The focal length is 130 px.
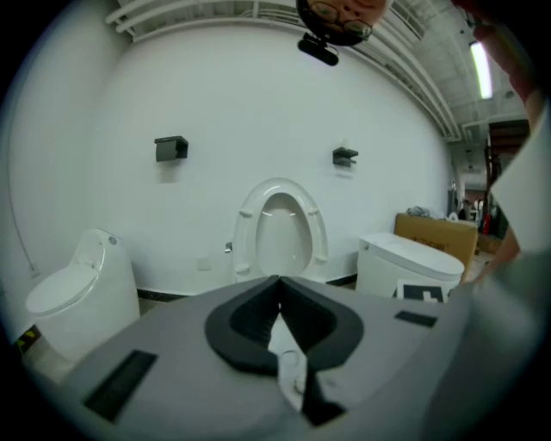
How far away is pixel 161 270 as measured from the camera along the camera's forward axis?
673 mm

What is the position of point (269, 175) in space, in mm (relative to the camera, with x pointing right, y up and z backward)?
(-38, 254, -753)

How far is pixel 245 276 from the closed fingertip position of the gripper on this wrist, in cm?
35.1

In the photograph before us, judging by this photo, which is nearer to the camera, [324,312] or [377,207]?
[324,312]

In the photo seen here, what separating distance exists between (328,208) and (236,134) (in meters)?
0.76

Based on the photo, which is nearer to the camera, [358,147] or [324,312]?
[324,312]

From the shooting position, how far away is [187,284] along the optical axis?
72.6cm

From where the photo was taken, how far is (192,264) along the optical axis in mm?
719

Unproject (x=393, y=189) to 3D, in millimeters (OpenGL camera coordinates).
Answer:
(1177, 286, -1022)

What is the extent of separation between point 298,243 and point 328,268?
0.63 m

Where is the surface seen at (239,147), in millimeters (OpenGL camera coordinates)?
(-213, 409, -690)

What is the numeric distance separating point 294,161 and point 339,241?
674 millimetres

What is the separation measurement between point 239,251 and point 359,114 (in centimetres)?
138.3

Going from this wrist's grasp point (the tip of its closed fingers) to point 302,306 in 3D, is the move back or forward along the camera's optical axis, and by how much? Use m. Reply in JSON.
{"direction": "back", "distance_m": 0.034}

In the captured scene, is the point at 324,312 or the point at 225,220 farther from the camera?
the point at 225,220

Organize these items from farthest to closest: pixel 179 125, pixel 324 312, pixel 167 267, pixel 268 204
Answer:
pixel 167 267 > pixel 179 125 > pixel 268 204 > pixel 324 312

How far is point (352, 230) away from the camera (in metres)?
0.95

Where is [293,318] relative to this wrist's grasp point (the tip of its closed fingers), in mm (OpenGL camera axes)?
(5, -25, 24)

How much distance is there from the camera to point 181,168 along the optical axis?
2.070 ft

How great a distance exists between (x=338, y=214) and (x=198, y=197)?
93.9 centimetres

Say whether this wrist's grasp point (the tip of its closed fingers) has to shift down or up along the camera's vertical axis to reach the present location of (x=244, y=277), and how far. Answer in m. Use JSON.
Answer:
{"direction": "down", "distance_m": 0.149}

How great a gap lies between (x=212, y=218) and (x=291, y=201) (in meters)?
0.49

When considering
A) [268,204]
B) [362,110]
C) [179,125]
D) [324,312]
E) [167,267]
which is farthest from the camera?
[362,110]

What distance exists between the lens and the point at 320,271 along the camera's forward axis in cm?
47.4

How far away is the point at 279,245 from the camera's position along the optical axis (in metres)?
0.50

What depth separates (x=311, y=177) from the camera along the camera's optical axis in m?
0.81

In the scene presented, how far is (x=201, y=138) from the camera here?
0.63 m
